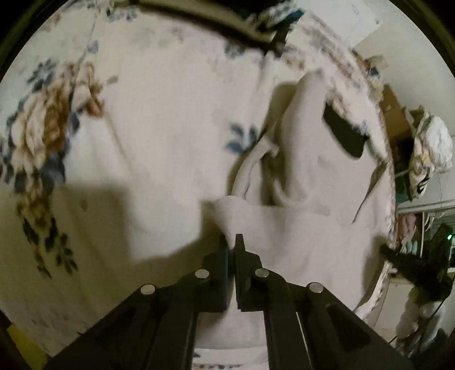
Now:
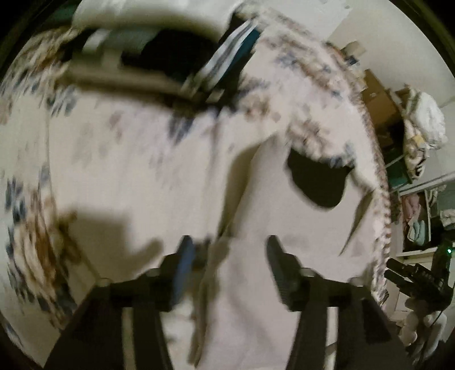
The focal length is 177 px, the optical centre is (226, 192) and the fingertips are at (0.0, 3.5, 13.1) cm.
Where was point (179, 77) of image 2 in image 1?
[243, 13]
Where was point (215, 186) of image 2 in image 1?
[263, 93]
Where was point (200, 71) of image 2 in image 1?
[264, 11]
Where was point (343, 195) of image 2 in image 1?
[362, 155]
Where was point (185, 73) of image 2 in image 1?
[249, 11]
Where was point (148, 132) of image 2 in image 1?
[207, 44]
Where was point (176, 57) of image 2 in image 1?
out of view
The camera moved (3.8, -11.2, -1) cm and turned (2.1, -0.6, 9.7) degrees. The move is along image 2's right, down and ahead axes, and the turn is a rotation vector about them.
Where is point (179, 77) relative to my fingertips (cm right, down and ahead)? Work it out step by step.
In image 1: (243, 13)
Lens distortion: too large to triangulate
Depth ≈ 16.5 cm
Right of the camera ≈ -5.4 cm
Down from the camera ≈ -13.2 cm
Offset = (right, down, depth) − fingertips = (-5.4, -13.2, 16.5) − (0.0, 3.5, 13.1) = (-5.4, -16.7, 3.4) cm
Between the fingers? no
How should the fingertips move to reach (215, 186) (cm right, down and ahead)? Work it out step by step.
In image 1: (263, 93)
Lens distortion: too large to triangulate
Depth ≈ 20.2 cm
Right of the camera = (x − centre x) × depth / focal length = (215 − 226) × 20.2 / 177 = -1.3 cm
Down from the camera = (y − centre y) × depth / focal length = (186 − 192) × 20.2 / 177 = -0.7 cm
Offset = (right, down, depth) − fingertips = (-1.3, -0.7, 20.2) − (0.0, 3.5, 13.1) = (-1.3, -4.2, 7.1) cm
Between the fingers? no
